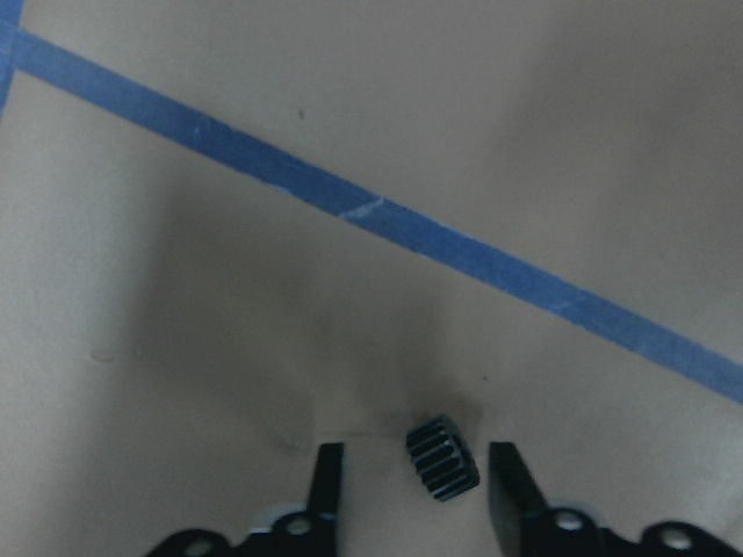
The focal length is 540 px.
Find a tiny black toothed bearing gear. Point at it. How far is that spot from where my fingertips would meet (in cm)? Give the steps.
Where the fingertips would meet: pixel (416, 473), depth ≈ 16.0 cm
Tiny black toothed bearing gear: pixel (442, 458), depth ≈ 14.8 cm
Forward = object depth − fingertip depth = 14.8 − 16.0 = -1.2 cm
Right of the fingertips ≈ 0.6 cm
Down from the fingertips ≈ -0.8 cm
Straight-line distance = √(forward² + right² + down²) = √((-1.2)² + 0.6² + (-0.8)²) = 1.6 cm
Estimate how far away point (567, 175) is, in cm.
14.0
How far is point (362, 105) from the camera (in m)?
0.138
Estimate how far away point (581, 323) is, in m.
0.150
